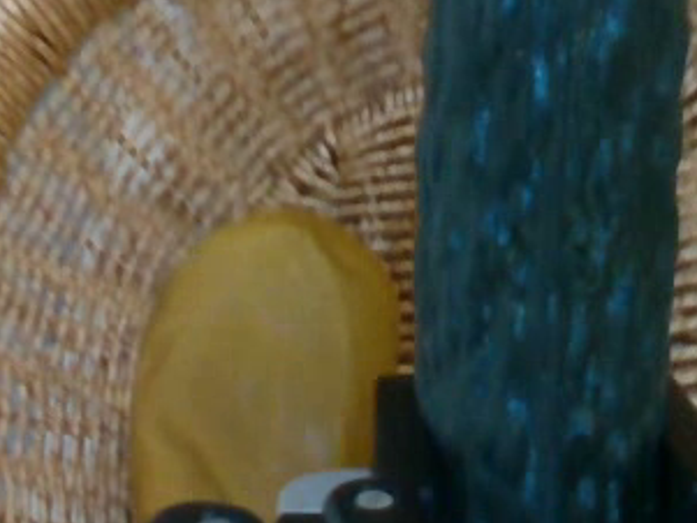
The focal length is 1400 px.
Operator: Camera-to-surface at 387,165 range?
A. 0.668 m
B. 0.332 m
Robot: B.
Operator: how far the surface at 258,299 from the yellow fruit at 255,364
I need it in m.
Robot: 0.013 m
Operator: When you look at this photo, can you tell me which of the two, the yellow fruit at 255,364 or the cucumber at 568,121, is positioned farther away from the camera that took it?
A. the yellow fruit
B. the cucumber
Robot: A.
Operator: Ranking the surface at 570,59 and the surface at 63,494 by distance from the camera, which comes out farther?
A. the surface at 570,59
B. the surface at 63,494
Robot: B.
